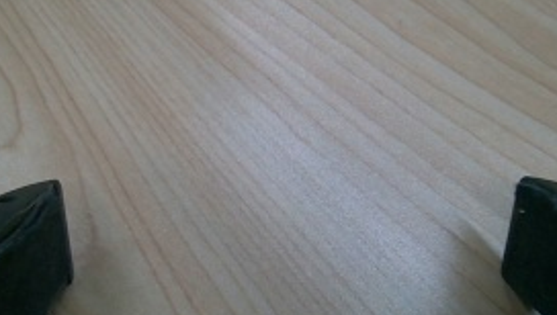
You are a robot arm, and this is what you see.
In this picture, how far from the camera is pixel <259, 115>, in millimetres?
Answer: Close to 114 mm.
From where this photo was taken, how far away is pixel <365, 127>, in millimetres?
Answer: Pixel <365, 127> sits about 114 mm away.
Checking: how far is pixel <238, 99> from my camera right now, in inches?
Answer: The depth is 4.6 in.
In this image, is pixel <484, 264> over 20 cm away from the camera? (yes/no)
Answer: no
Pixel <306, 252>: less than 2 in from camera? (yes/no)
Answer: no
